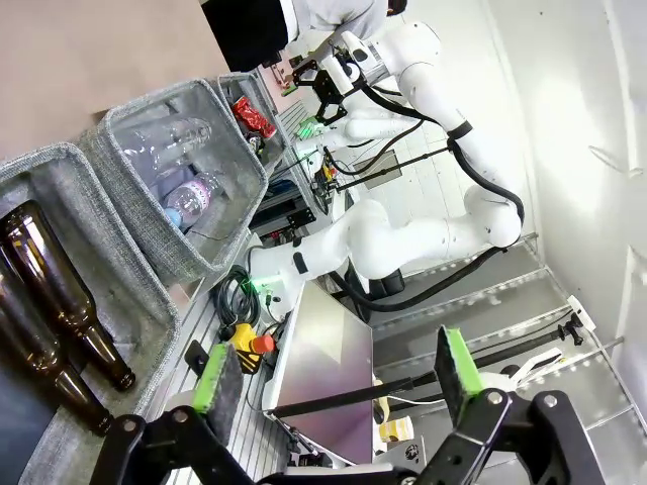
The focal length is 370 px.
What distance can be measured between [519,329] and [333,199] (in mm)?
2216

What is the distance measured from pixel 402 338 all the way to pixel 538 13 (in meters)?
3.22

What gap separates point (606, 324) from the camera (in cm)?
248.2

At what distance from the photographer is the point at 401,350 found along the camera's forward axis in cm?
354.6

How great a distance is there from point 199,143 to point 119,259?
32.1 cm

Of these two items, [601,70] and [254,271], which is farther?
[601,70]

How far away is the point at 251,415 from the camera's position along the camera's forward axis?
2.429ft

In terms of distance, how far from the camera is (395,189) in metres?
3.65

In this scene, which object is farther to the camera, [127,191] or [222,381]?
[127,191]

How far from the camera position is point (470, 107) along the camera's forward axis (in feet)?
10.02

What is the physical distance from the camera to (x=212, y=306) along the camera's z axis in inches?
30.65

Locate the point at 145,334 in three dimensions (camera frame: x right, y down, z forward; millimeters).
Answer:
(-194, 94, 355)

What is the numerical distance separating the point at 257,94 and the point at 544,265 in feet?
12.27

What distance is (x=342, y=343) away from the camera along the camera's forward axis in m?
1.17

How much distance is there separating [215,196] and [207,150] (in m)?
0.08

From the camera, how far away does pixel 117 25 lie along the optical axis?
46.2cm

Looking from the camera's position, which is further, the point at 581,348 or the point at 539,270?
the point at 539,270

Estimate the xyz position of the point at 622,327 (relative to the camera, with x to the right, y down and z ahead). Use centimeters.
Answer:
(239.0, 64.2, 216.5)

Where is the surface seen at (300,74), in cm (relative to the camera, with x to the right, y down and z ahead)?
(-5.0, -37.2, 72.0)

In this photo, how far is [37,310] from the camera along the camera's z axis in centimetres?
22.4

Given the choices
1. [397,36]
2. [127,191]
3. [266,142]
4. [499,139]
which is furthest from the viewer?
[499,139]

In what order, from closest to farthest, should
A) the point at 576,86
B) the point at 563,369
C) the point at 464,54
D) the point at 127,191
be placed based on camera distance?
1. the point at 127,191
2. the point at 576,86
3. the point at 563,369
4. the point at 464,54

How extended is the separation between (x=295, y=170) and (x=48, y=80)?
159.5 cm
